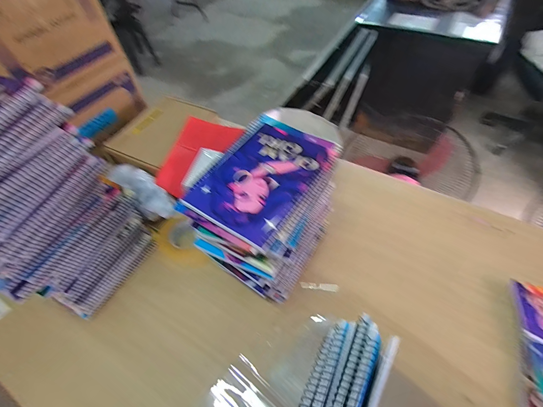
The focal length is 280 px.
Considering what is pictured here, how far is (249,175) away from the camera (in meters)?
0.420

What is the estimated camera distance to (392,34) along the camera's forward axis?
188.9cm

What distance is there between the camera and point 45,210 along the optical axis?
42.8cm

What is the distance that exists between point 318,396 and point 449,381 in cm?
36.5

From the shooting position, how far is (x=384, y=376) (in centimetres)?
27.0

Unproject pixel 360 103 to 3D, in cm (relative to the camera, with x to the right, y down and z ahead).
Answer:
(71.2, -79.5, 226.1)

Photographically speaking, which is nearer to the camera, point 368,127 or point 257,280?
point 257,280

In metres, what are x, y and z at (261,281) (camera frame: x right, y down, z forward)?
(-0.015, 0.122, 0.445)

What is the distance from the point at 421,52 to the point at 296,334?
6.567 feet

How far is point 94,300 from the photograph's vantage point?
1.932ft

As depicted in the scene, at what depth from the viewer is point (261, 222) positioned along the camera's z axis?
365 mm

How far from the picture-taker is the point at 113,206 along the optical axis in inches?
21.45

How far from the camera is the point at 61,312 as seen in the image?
0.734 m

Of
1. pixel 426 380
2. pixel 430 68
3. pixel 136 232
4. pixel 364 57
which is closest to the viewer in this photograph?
pixel 426 380

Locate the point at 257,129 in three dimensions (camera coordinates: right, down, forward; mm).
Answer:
(-23, -128, 489)

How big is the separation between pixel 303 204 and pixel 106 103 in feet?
2.943

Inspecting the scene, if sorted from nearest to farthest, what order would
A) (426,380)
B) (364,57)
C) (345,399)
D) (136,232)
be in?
(345,399)
(426,380)
(136,232)
(364,57)

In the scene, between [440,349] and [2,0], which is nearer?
[440,349]

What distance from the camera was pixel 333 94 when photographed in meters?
2.331

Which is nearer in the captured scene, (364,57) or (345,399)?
(345,399)

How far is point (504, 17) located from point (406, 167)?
1577 mm

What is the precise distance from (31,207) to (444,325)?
0.720 meters

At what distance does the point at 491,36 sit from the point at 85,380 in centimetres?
235.5
